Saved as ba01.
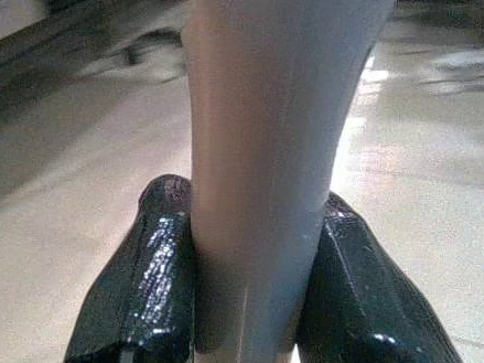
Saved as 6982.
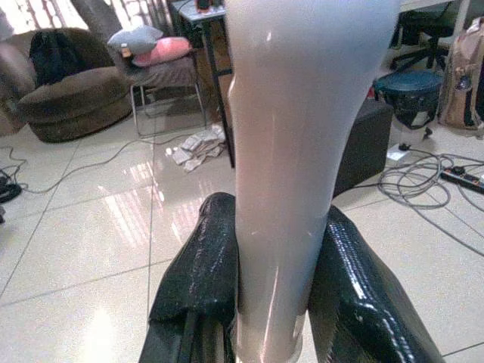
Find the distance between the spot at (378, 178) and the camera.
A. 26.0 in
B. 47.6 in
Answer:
B
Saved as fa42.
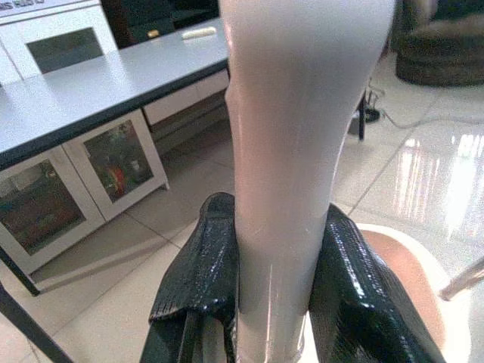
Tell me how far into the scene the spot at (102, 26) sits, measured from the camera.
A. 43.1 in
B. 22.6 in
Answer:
A
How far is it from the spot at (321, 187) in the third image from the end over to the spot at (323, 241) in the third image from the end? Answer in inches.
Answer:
0.6 in
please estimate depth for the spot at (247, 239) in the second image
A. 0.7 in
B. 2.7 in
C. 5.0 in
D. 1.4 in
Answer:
B
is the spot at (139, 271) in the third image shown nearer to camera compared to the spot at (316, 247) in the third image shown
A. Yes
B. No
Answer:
B
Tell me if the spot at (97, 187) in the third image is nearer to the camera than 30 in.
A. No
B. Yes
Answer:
A
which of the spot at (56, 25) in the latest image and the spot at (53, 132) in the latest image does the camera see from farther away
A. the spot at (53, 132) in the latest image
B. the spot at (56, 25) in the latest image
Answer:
B
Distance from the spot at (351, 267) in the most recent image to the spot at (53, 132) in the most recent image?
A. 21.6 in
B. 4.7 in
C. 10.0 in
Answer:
A
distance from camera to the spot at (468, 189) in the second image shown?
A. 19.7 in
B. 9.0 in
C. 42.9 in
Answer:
C
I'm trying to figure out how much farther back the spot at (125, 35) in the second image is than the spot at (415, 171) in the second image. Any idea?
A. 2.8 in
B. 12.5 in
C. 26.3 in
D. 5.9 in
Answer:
B
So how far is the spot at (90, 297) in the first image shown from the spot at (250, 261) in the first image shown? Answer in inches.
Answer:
1.0 in
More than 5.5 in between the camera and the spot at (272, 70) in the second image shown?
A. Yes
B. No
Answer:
B
